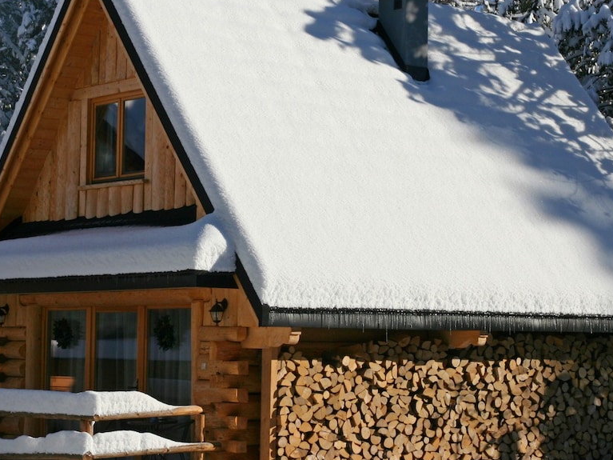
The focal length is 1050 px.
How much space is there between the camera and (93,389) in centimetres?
1177

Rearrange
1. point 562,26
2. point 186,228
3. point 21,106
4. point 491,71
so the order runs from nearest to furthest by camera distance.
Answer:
point 186,228, point 21,106, point 491,71, point 562,26

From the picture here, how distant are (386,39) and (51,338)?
19.6ft

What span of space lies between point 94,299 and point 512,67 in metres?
7.46

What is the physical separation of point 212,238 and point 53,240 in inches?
105

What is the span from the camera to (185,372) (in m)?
10.7

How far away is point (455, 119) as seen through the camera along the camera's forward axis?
13.4 meters

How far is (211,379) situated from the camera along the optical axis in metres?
10.0

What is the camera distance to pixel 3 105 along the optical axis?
3251 cm

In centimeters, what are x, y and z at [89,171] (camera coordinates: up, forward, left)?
(67, 1209, 250)

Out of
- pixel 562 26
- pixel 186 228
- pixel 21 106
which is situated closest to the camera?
pixel 186 228

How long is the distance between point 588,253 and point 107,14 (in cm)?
624

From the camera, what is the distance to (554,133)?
14.7 m

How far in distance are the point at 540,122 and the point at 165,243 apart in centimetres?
717

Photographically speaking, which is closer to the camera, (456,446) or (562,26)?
(456,446)

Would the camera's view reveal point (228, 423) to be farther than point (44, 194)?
No

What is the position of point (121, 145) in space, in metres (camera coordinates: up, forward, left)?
(0.95, 11.76, 2.07)

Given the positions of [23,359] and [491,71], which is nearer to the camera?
[23,359]

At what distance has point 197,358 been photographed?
10241 mm

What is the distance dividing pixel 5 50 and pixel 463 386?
2568 cm

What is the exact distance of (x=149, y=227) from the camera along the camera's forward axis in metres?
10.8

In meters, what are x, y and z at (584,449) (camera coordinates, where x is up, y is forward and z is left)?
(-2.63, 12.64, -3.34)

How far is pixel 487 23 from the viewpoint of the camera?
16.4 meters
